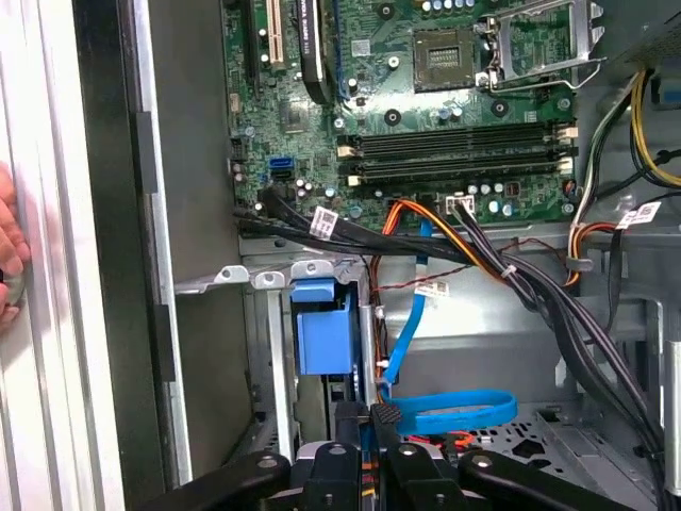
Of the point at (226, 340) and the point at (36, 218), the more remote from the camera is the point at (36, 218).
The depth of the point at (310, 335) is 17.5 cm.
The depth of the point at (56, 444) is 36.7 cm.
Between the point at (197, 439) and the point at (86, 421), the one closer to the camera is the point at (197, 439).
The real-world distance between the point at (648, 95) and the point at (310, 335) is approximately 30.0 cm.
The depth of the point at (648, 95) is 29.5 cm.
